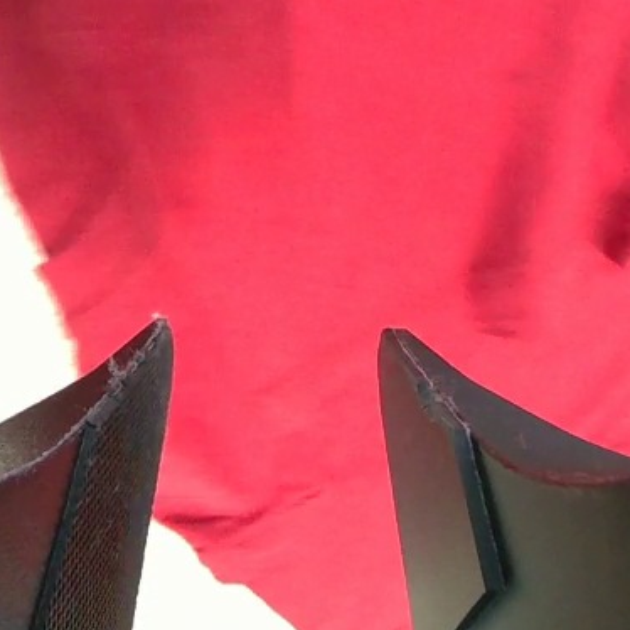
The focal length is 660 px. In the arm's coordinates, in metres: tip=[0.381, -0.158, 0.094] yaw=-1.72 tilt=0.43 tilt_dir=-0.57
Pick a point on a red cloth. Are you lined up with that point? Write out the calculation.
Red cloth: at (492, 103)
Spot straight below the gripper: (237, 204)
Offset right in the picture ≈ 0.083 m
Offset up in the picture ≈ 0.032 m
Picture right, in the arm's axes = (cos(yaw), sin(yaw)) = (cos(-1.72), sin(-1.72)) = (-0.149, -0.989)
Picture up, in the arm's axes = (-sin(yaw), cos(yaw)) = (0.989, -0.149)
Move = offset right × picture right + offset up × picture up = 0.083 × (-0.149, -0.989) + 0.032 × (0.989, -0.149) = (0.019, -0.087) m
Target = tip + move = (0.381, -0.158) + (0.019, -0.087) = (0.400, -0.245) m
Distance to move = √(0.019² + (-0.087)²) = 0.089 m
Lined up (within 0.02 m)? 0.089 ≥ 0.02, so no
